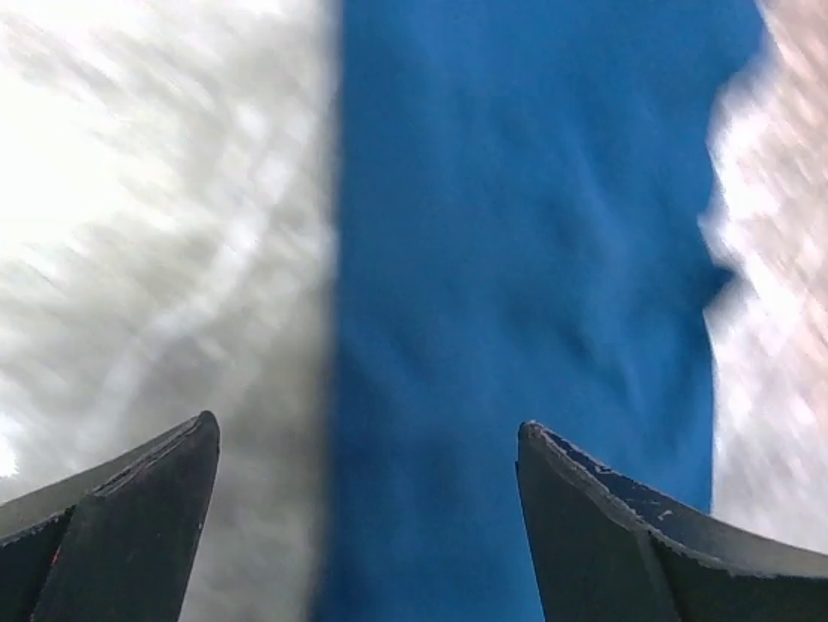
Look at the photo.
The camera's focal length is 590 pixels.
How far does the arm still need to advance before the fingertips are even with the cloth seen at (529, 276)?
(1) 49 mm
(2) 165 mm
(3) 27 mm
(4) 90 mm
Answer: (4) 90 mm
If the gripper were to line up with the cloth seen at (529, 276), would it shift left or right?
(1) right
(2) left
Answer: (1) right
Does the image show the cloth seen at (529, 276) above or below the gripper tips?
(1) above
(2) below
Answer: (1) above
